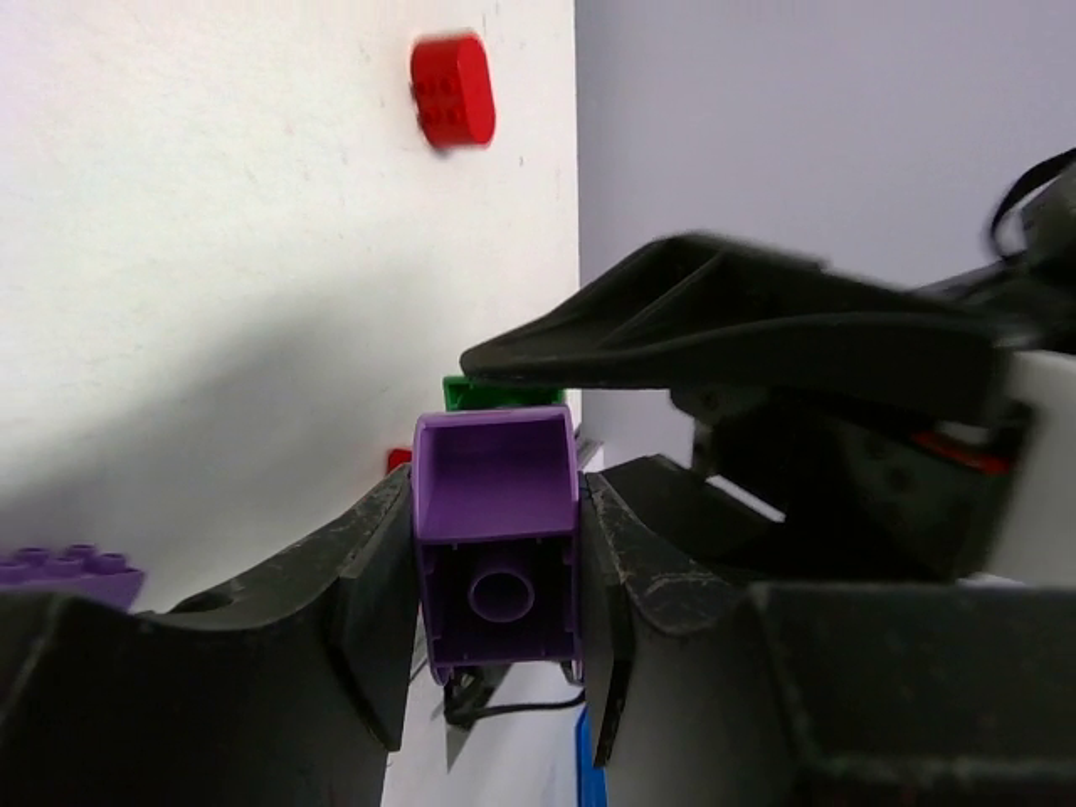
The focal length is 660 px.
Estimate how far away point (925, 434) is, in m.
0.16
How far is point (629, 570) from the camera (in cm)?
8.7
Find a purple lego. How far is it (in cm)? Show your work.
Location: (495, 479)
Edge pixels: (489, 411), (507, 661)
Size in the image = sqrt((507 - 489)^2 + (661 - 411)^2) = 251 px
Actual size: about 5.4 cm
Depth = focal length * actual size / size in the image = 660 * 5.4 / 251 = 14.2 cm
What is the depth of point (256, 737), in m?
0.06
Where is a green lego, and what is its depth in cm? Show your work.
Location: (464, 394)
Edge pixels: (444, 393), (564, 393)
Size in the image = 564 - 444 = 120 px
Actual size: about 3.3 cm
Depth = focal length * actual size / size in the image = 660 * 3.3 / 120 = 18.1 cm
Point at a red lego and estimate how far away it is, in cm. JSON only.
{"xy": [449, 68], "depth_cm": 36.6}
